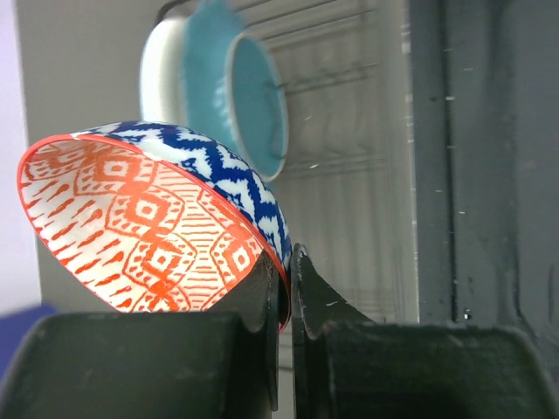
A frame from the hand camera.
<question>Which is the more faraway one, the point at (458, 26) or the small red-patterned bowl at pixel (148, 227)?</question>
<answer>the point at (458, 26)</answer>
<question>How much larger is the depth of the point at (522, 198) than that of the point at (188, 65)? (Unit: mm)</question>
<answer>around 90 mm</answer>
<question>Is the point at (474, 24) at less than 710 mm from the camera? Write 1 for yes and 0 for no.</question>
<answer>1</answer>
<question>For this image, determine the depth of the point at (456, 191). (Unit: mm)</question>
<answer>around 371 mm</answer>
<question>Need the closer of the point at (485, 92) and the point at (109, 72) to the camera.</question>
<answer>the point at (485, 92)</answer>
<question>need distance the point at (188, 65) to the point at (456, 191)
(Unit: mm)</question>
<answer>around 299 mm</answer>
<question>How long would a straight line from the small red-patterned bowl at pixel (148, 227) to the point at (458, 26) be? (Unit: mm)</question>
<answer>around 376 mm</answer>
